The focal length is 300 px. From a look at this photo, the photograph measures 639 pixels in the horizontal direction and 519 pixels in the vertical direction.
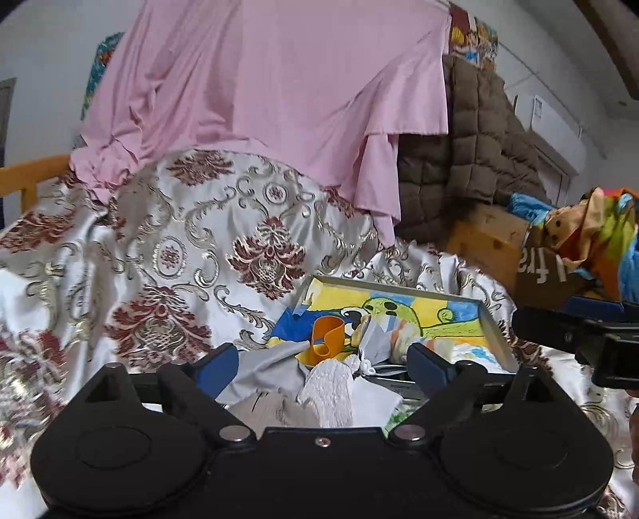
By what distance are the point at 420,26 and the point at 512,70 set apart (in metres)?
0.725

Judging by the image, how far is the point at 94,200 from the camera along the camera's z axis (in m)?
0.506

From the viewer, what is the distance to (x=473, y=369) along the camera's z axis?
0.307 feet

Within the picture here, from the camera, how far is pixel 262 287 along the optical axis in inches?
22.10

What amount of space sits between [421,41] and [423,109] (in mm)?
518

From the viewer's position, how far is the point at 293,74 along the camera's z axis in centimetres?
89.6

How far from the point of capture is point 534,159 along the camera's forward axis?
0.807 meters

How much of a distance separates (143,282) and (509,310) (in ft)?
2.104

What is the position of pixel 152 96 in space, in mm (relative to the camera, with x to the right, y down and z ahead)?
(-589, -618, 769)

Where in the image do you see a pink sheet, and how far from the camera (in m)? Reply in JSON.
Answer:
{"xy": [280, 100], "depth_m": 0.916}

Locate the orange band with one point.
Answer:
(326,339)

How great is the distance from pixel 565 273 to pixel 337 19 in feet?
3.778

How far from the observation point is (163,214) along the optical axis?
1.684ft

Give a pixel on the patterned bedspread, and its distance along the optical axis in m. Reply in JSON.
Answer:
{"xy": [192, 248], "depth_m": 0.513}

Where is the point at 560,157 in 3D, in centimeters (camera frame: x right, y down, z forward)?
(150.3, -73.8, 132.3)

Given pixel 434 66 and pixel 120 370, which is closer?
pixel 120 370

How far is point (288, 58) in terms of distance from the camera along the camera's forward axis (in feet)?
2.844

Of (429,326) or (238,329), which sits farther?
(429,326)

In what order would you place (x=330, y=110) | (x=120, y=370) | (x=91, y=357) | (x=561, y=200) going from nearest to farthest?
(x=120, y=370) → (x=91, y=357) → (x=330, y=110) → (x=561, y=200)

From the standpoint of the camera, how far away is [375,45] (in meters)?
0.911
